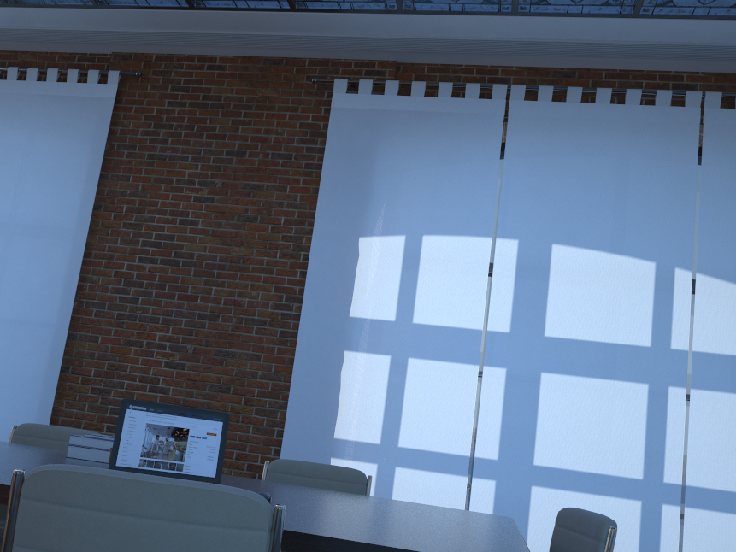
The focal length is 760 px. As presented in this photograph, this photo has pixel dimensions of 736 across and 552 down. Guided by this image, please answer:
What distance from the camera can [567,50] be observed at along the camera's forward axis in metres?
5.52

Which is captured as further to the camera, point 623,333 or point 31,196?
point 31,196

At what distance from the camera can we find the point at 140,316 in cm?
578

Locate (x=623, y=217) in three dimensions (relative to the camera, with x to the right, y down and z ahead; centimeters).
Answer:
(177, -40, 534)

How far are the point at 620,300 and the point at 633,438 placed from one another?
927mm

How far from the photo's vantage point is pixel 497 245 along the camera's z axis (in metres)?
5.42

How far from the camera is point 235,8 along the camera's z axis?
553cm

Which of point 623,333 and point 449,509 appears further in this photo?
point 623,333

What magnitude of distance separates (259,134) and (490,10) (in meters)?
1.98

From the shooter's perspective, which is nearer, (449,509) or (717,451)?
(449,509)

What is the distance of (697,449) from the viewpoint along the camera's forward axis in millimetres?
4904

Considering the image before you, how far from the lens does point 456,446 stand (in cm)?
513

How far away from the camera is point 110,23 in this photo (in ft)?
19.5

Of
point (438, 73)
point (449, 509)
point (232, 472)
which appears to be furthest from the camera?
point (438, 73)

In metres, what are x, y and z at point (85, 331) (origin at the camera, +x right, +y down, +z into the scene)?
(-2.20, 0.44, 5.82)

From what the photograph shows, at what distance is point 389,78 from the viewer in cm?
594

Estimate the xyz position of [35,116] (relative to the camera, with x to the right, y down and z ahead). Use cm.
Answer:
(-277, -133, 627)

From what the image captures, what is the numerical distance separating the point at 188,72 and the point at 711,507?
197 inches

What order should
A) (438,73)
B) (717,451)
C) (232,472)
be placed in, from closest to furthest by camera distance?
1. (717,451)
2. (232,472)
3. (438,73)

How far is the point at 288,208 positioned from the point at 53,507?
4.45m

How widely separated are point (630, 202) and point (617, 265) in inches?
18.3

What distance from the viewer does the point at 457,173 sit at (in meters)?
5.59

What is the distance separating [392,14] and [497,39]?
0.77m
